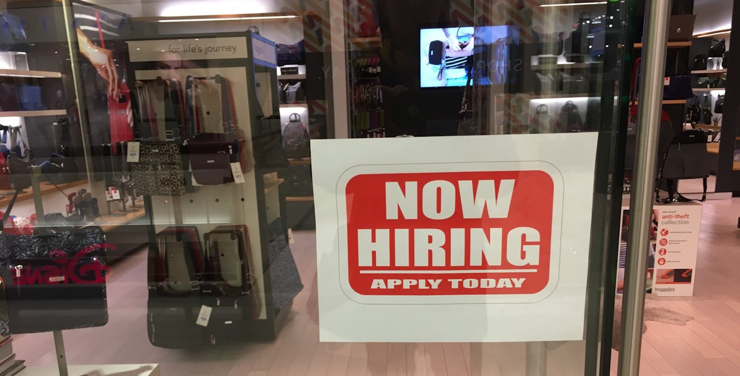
farther from viewpoint the surface at [571, 268] vs the handbag near [158, 170]: the handbag near [158, 170]
the travel bag near [174, 289] camera depth: 2.01m
straight-line distance the travel bag near [174, 289] to the handbag near [158, 170]: 0.50m
the surface at [509, 174] ↔ the surface at [571, 268] distance: 0.23m
range to the surface at [205, 117]: 2.11m
range delta the surface at [221, 211] minus the surface at [509, 174]: 1.82m
